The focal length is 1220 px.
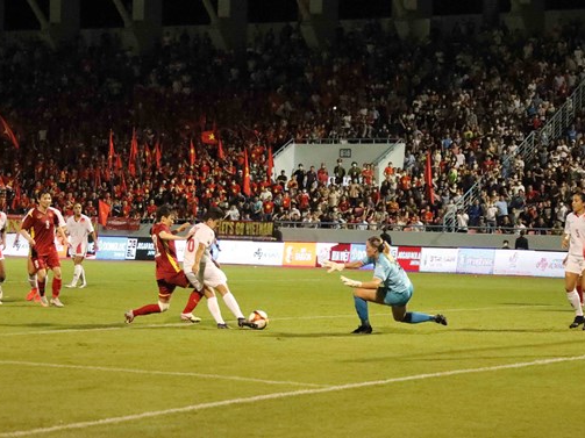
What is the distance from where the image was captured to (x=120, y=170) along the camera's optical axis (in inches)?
2076

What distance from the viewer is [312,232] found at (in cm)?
4559

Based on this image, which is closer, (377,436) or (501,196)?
(377,436)

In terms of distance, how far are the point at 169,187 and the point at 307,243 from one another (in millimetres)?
8987

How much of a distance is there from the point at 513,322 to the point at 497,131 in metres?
25.0

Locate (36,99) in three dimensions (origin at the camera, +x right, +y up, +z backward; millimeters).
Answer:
(-12535, 5870, -60238)

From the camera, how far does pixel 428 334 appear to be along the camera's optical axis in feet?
60.7

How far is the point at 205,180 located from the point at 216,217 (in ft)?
104

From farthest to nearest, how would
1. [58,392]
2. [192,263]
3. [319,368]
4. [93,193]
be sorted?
[93,193]
[192,263]
[319,368]
[58,392]

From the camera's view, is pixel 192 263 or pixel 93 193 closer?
pixel 192 263

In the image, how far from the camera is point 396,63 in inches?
2034

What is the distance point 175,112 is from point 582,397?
4555 centimetres

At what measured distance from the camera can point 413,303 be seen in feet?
83.3

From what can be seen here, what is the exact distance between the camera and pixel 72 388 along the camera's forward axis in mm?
11788

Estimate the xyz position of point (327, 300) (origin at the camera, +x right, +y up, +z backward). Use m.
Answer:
(0.75, -1.74, -26.16)

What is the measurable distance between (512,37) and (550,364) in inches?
1458

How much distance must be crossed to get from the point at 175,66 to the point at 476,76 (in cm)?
1629

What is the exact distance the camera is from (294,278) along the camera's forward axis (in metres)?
35.2

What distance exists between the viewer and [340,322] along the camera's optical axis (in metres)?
20.4

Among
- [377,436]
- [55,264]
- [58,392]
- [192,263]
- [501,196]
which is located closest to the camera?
[377,436]

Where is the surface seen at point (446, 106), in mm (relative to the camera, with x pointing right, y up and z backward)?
(6032, 4434, -47980)

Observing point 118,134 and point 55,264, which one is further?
point 118,134

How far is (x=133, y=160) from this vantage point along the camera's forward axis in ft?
173
